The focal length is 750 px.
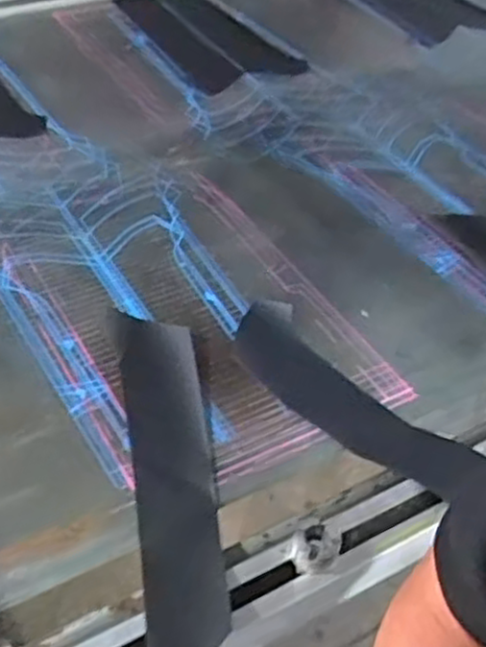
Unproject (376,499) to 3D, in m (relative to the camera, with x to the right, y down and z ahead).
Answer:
(0.117, 0.157, 0.676)

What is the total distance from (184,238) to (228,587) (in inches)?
18.42

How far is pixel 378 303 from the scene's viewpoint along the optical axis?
87.9 cm

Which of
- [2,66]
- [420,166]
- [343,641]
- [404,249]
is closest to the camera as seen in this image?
[404,249]

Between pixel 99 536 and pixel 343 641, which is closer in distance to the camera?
pixel 99 536

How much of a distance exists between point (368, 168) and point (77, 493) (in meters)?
0.62

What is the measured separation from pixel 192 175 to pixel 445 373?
435mm

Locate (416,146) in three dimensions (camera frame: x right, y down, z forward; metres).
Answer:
(0.244, -0.251, 1.097)

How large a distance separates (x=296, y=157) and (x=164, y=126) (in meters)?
0.20

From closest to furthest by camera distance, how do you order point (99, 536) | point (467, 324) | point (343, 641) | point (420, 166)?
1. point (99, 536)
2. point (467, 324)
3. point (420, 166)
4. point (343, 641)

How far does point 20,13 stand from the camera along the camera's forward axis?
1.37 metres

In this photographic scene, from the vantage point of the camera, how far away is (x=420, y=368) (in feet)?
2.66

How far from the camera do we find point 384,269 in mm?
928

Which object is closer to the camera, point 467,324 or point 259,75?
point 467,324

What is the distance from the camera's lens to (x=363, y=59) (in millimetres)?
1260

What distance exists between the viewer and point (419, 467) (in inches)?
27.77

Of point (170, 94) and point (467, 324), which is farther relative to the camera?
point (170, 94)

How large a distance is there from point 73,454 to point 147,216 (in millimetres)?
367

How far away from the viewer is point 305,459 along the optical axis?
72.6 centimetres

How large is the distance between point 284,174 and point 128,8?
1.825ft

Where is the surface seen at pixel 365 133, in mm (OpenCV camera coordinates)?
(175, -273, 1109)

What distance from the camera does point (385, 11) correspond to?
1409mm

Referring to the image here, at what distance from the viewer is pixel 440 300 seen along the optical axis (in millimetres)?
895
